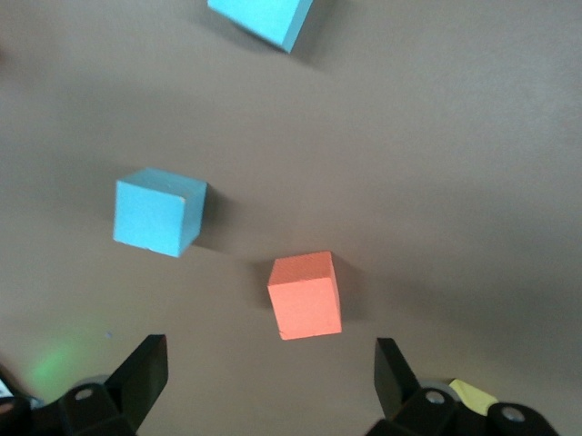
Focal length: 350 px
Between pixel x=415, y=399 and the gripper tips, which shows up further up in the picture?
The gripper tips
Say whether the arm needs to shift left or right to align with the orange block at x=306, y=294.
Right
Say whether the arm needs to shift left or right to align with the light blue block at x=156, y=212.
Left
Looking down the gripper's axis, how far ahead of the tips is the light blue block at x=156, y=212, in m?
0.151 m
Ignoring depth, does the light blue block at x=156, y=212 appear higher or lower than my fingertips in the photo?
Higher
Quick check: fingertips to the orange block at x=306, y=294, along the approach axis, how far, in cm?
16.1 cm
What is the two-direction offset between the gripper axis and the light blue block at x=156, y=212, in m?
Left: 0.110 m, then up: 0.058 m
